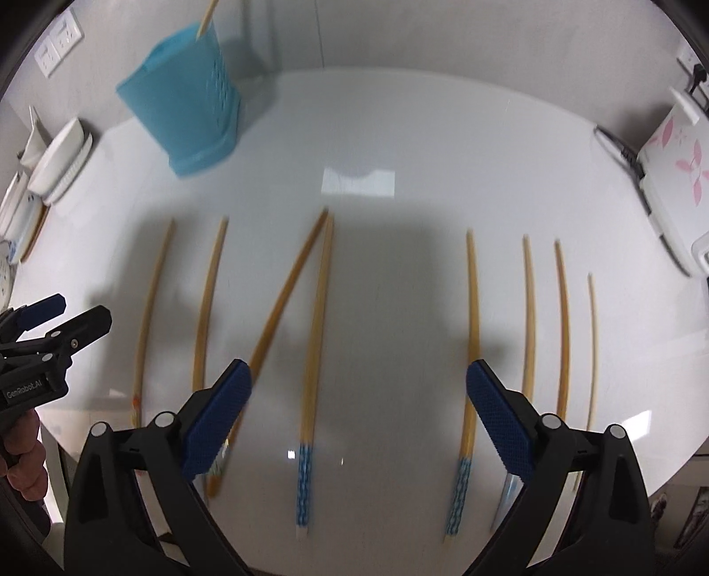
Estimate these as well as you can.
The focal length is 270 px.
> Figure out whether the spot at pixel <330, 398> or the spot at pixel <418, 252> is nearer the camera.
the spot at pixel <330, 398>
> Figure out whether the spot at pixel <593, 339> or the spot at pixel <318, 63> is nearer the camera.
the spot at pixel <593, 339>
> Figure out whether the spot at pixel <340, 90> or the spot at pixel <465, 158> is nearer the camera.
the spot at pixel <465, 158>
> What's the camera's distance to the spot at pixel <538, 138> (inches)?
9.4 inches
